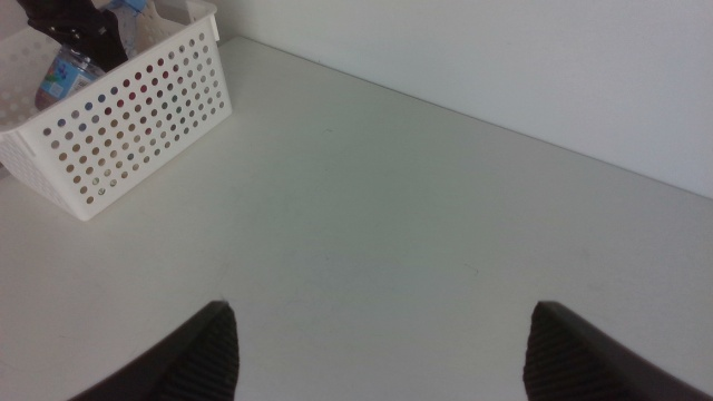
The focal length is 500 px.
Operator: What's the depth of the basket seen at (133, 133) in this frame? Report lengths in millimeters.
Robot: 558 millimeters
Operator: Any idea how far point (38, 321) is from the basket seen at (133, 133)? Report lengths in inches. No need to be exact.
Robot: 8 inches
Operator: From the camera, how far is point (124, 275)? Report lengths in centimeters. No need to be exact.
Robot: 51 centimeters
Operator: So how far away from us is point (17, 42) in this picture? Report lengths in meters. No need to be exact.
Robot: 0.58 meters
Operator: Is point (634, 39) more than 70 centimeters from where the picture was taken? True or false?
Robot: false
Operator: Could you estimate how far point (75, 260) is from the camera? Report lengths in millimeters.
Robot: 534 millimeters
